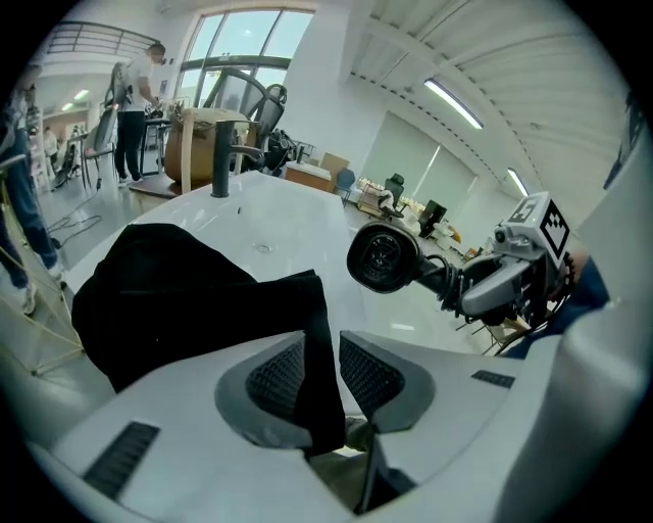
Query: Checking: how far is the spot at x=417, y=136 from the spot at x=349, y=171 (m)? Reply in plain English.
Result: Roughly 2.03 m.
Query: Checking: how far is the spot at x=342, y=144 from the spot at x=456, y=214 (m)? Reply in plain English.
Result: Roughly 4.08 m.
Query: Checking: how far is the spot at x=351, y=181 from the spot at x=327, y=219 (m)? Reply in plain English.
Result: Roughly 3.58 m.
